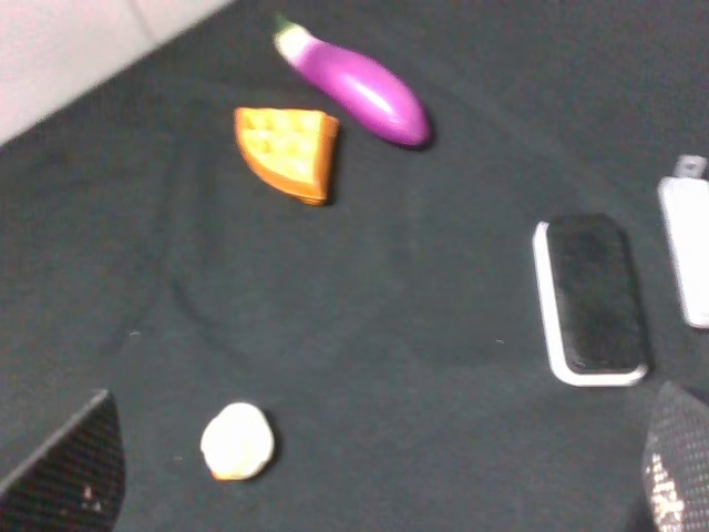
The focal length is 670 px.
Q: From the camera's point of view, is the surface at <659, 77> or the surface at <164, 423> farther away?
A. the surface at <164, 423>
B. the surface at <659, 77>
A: B
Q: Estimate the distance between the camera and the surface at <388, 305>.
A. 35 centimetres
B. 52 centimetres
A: B
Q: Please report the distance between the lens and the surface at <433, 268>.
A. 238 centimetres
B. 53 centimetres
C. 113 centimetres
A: B
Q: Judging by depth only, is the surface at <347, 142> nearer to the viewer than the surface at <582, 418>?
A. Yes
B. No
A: B
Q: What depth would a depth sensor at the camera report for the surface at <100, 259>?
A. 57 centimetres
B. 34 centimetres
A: A
